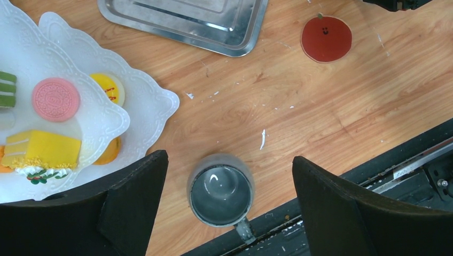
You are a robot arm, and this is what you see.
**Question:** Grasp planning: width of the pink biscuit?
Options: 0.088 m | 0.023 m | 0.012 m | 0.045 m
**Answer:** 0.045 m

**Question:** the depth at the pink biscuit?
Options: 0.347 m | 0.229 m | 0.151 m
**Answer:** 0.229 m

